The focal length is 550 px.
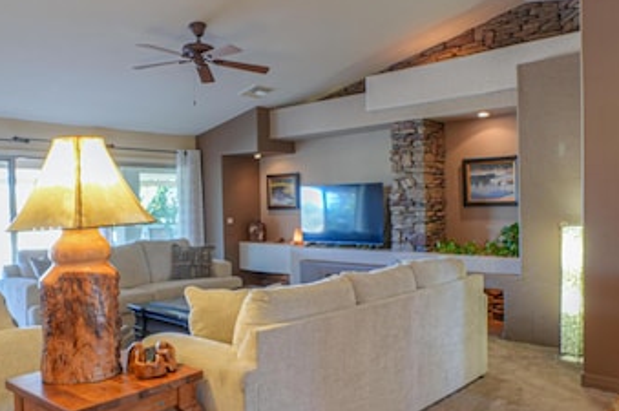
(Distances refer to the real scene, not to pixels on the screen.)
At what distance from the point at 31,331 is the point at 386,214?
4.68 meters

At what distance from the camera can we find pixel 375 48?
624 centimetres

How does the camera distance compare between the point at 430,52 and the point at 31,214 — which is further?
the point at 430,52

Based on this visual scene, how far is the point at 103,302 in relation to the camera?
2413 millimetres

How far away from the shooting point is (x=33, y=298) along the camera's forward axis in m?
4.87

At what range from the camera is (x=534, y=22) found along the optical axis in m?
5.62

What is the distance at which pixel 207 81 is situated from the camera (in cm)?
483

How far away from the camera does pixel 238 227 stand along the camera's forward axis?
8674 mm

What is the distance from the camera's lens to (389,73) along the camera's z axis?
6.41 m

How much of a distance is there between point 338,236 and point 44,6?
14.6 feet

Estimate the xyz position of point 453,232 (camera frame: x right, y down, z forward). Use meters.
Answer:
(1.78, 0.33, 6.76)

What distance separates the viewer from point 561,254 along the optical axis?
478 cm

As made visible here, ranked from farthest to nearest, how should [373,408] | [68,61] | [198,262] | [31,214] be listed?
1. [198,262]
2. [68,61]
3. [373,408]
4. [31,214]

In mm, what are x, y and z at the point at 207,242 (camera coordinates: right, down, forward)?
(-1581, 555, 8526)

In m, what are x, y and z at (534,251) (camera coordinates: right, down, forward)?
(2.08, 0.42, 5.09)

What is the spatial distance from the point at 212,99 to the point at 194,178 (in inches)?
62.6

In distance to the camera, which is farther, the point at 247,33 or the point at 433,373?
the point at 247,33

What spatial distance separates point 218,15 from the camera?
4.89 m

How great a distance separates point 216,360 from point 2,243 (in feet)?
16.0

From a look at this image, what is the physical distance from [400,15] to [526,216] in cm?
236

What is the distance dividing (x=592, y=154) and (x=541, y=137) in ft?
3.94

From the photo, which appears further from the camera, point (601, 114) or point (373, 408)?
point (601, 114)

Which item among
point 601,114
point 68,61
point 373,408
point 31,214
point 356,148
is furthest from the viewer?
point 356,148
